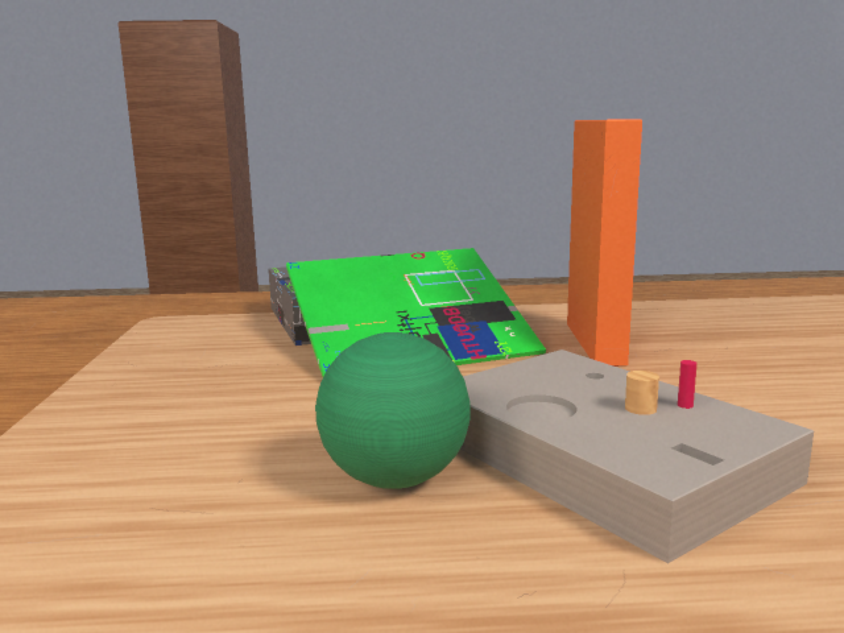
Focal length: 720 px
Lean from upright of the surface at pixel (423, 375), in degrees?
41
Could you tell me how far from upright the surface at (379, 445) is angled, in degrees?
1
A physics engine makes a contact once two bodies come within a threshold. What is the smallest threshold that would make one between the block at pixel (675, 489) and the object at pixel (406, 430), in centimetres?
0.8
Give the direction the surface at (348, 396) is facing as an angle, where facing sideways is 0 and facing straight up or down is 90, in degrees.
27
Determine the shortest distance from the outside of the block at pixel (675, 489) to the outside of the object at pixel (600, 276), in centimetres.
4.2
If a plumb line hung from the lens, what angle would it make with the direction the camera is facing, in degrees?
75
